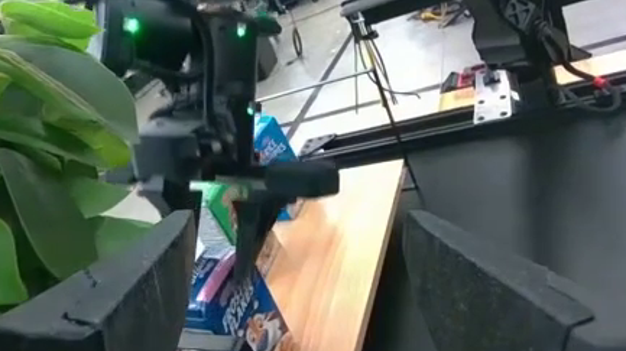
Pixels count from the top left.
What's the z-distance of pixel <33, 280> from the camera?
108 mm.
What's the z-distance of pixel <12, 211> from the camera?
110 mm.
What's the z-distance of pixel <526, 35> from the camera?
600 mm.
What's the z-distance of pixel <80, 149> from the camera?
149 mm.
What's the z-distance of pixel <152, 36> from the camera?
306 mm.
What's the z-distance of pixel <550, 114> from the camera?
669 mm.
